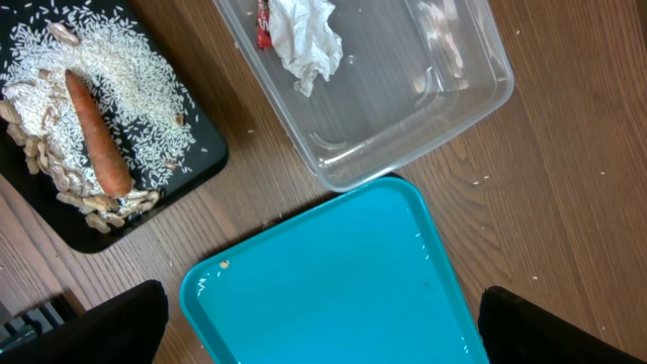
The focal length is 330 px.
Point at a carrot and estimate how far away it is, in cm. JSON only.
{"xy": [108, 165], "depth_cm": 31.2}
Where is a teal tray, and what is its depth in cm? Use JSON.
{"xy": [336, 289], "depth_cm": 39.9}
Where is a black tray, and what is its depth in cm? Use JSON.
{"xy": [64, 217], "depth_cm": 33.3}
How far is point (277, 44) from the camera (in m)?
0.297
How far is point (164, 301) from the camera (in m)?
0.097
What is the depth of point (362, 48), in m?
0.352
